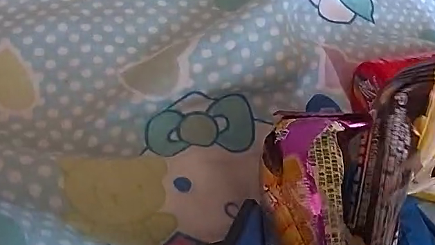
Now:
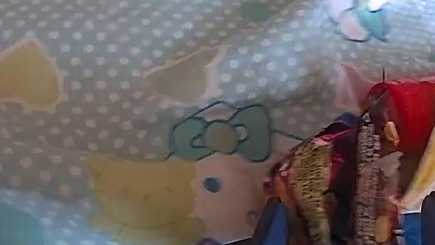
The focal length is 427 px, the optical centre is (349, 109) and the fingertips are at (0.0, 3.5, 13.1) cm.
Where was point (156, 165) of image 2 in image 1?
[130, 161]
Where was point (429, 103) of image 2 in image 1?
[420, 81]
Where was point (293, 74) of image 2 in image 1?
[269, 59]
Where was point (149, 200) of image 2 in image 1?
[117, 198]
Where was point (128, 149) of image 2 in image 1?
[102, 148]
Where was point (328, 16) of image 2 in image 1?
out of view
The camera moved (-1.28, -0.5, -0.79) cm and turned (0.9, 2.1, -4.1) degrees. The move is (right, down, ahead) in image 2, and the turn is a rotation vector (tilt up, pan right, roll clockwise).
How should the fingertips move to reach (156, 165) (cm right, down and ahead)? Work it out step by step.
Match in image 1: (130, 161)
Lens distortion: too large to triangulate
Depth ≈ 12.6 cm
Right of the camera ≈ -6.2 cm
Down from the camera ≈ 1.8 cm
Offset = (right, down, depth) − fingertips = (-6.2, 1.8, 12.6) − (0.0, 3.5, 13.1) = (-6.2, -1.7, -0.5) cm
Between the fingers? no
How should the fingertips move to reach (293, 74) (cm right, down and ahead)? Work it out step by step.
Match in image 1: (269, 59)
Lens distortion: small
With the camera's turn undone = (269, 59) rotated by (-0.9, -2.1, 4.1) degrees = (256, 59)
Shift in x = 256 − 293 = -37 px
Pixels from centre = 256 − 349 = -93 px
Depth = (focal length × move right − pixels from centre × move ahead) ÷ shift = (427 × (-1.28) − (-93) × (-0.79)) ÷ (-37) = (-546.56 − 73.47) ÷ (-37) = -620.03 ÷ (-37) = 16.8 cm
Right of the camera = (x − centre x) × depth ÷ focal length = (293 − 349) × 16.8 ÷ 427 = -2.2 cm
Down from the camera = (y − centre y) × depth ÷ focal length = (74 − 109) × 16.8 ÷ 427 = -1.4 cm
Offset = (right, down, depth) − fingertips = (-2.2, -1.4, 16.8) − (0.0, 3.5, 13.1) = (-2.2, -4.9, 3.7) cm
Between the fingers? no
